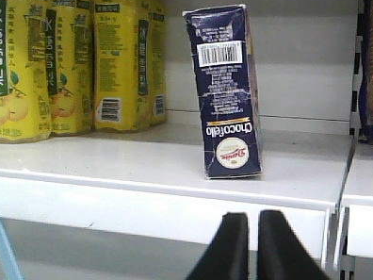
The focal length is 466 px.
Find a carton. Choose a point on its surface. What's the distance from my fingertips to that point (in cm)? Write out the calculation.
Where the fingertips would meet: at (250, 245), depth: about 12.0 cm
Carton: at (227, 88), depth: about 32.3 cm
Ahead = object depth - fingertip depth = 32.3 - 12.0 = 20.3 cm
Right of the fingertips: about -1.6 cm
Down from the fingertips: about -5.9 cm
Straight-line distance = sqrt(ahead^2 + right^2 + down^2) = sqrt(20.3^2 + (-1.6)^2 + (-5.9)^2) = 21.2 cm
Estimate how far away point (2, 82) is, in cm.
44.7
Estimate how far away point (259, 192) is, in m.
0.31
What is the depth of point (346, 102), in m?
0.61
